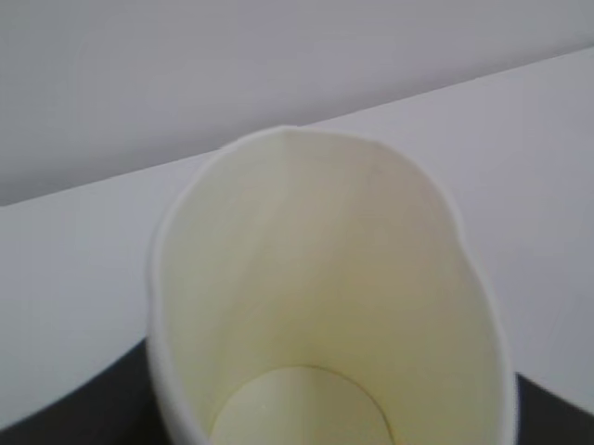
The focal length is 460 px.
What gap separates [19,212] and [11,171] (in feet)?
0.11

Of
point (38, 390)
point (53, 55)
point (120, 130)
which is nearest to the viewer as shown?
point (38, 390)

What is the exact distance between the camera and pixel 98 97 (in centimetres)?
29.8

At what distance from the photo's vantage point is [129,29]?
0.925ft

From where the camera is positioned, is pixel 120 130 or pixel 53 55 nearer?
pixel 53 55

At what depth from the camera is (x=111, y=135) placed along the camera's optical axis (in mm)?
319

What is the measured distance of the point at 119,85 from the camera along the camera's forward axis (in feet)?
0.99

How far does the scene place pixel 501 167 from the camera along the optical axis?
1.133 ft

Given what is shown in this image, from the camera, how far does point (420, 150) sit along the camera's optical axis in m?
0.36

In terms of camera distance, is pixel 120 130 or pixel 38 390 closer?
pixel 38 390

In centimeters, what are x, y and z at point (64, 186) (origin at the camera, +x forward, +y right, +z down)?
(32.1, -16.2, -1.4)

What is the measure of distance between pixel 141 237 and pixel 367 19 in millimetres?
252

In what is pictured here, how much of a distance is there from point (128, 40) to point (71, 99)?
52 millimetres

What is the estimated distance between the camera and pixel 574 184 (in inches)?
12.95

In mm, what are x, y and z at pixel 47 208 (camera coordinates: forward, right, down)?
(287, -156, 0)

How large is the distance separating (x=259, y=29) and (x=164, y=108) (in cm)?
8.8

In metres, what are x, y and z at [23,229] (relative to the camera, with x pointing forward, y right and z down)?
(0.271, -0.161, 0.013)

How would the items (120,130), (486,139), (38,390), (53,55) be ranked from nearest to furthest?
(38,390) < (53,55) < (120,130) < (486,139)

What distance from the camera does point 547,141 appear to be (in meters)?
0.38

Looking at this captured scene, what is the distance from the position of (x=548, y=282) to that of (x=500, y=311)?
40 millimetres

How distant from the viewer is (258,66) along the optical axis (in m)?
0.35

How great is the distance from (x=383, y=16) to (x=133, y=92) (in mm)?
213

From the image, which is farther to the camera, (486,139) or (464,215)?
(486,139)
